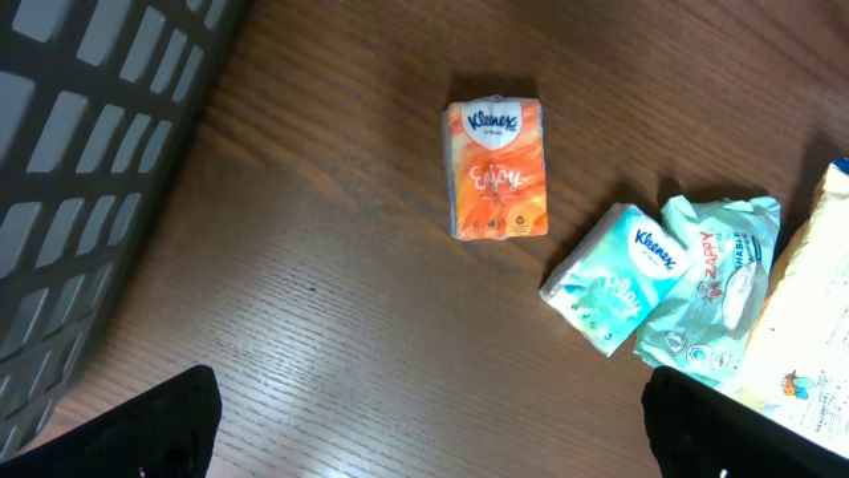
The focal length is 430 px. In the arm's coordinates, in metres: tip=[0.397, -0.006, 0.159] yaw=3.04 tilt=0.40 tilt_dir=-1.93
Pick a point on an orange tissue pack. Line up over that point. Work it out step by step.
Orange tissue pack: at (491, 125)
Where the gripper would land: (396, 277)
Error right in the image ≈ 0.048 m
Error up in the image ≈ 0.086 m
Image right, in the arm's axes = (cos(yaw), sin(yaw)) = (cos(3.04), sin(3.04)) = (-0.995, 0.101)
Image up, in the arm's axes = (-sin(yaw), cos(yaw)) = (-0.101, -0.995)
Move = error right * image right + error up * image up = 0.048 * (-0.995, 0.101) + 0.086 * (-0.101, -0.995) = (-0.056, -0.081) m
Goal = tip + move = (0.397, -0.006) + (-0.056, -0.081) = (0.341, -0.087) m
Distance to move = sqrt((-0.056)^2 + (-0.081)^2) = 0.098 m
Lined up to begin with (within 0.02 m)? 0.098 >= 0.02, so no
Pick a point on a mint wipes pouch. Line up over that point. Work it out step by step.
Mint wipes pouch: at (626, 264)
Where the gripper would land: (396, 277)
Error right in the image ≈ 0.125 m
Error up in the image ≈ 0.013 m
Image right, in the arm's axes = (cos(yaw), sin(yaw)) = (cos(3.04), sin(3.04)) = (-0.995, 0.101)
Image up, in the arm's axes = (-sin(yaw), cos(yaw)) = (-0.101, -0.995)
Move = error right * image right + error up * image up = 0.125 * (-0.995, 0.101) + 0.013 * (-0.101, -0.995) = (-0.126, 0.000) m
Goal = tip + move = (0.397, -0.006) + (-0.126, 0.000) = (0.271, -0.006) m
Distance to move = sqrt((-0.126)^2 + 0.000^2) = 0.126 m
Lined up to begin with (within 0.02 m)? 0.126 >= 0.02, so no
